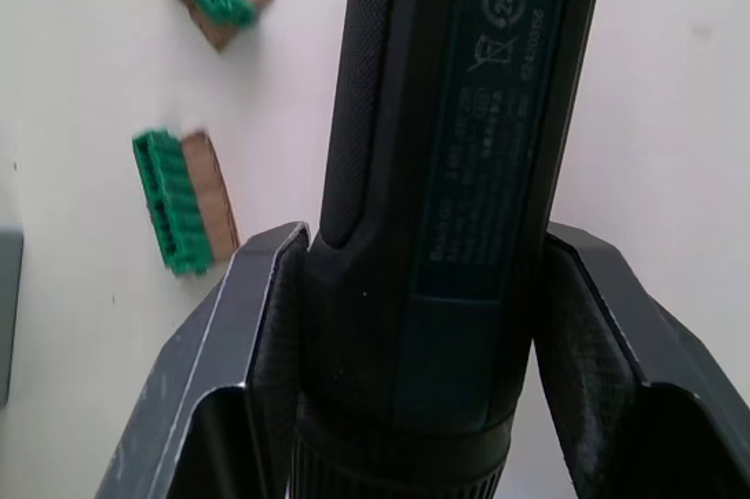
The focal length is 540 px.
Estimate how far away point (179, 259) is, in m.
0.169
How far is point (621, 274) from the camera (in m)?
0.072
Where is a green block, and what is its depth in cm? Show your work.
Pixel: (174, 211)
Opposite edges: (151, 130), (192, 272)
Size in pixels = sqrt((192 - 151)^2 + (272 - 130)^2) = 148 px
True size ≈ 4.7 cm
Distance = focal length * true size / size in pixels = 540 * 4.7 / 148 = 17.1 cm
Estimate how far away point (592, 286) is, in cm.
7.0
